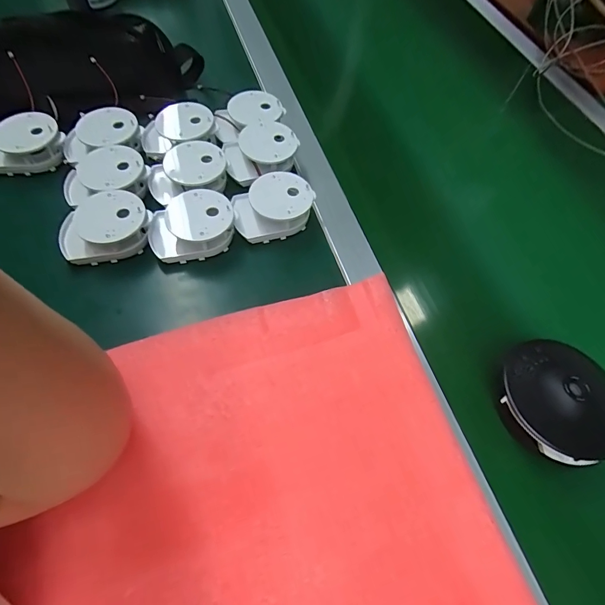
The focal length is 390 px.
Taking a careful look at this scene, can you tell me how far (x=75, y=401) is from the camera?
0.526 feet

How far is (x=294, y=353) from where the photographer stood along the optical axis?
0.325m

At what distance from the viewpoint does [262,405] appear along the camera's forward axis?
0.990 feet

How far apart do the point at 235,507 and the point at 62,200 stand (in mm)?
345

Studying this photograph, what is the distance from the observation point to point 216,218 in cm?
36.6

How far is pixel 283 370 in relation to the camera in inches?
12.44

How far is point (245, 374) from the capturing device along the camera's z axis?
31.5 centimetres

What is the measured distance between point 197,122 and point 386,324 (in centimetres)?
30.5

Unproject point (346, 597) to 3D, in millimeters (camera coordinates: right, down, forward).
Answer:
(28, 186, 245)

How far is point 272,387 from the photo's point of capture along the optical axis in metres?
0.309

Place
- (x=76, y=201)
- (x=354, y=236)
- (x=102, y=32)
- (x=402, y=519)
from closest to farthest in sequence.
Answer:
(x=402, y=519) < (x=76, y=201) < (x=102, y=32) < (x=354, y=236)

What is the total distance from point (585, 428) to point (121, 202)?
43.2cm

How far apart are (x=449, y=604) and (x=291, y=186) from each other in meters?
0.354

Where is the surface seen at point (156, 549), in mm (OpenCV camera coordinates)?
(-95, 161, 253)

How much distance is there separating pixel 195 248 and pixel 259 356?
0.124 m

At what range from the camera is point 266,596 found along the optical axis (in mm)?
243

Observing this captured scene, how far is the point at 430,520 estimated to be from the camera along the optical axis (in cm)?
26.8

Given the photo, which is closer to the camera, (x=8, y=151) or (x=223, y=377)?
(x=223, y=377)

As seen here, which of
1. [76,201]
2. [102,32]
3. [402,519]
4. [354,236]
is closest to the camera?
[402,519]

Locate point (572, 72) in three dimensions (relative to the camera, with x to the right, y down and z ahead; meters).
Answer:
(0.415, -0.353, 0.597)

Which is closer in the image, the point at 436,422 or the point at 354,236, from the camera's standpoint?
the point at 436,422

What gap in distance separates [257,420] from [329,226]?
491 millimetres

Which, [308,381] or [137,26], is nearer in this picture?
[308,381]
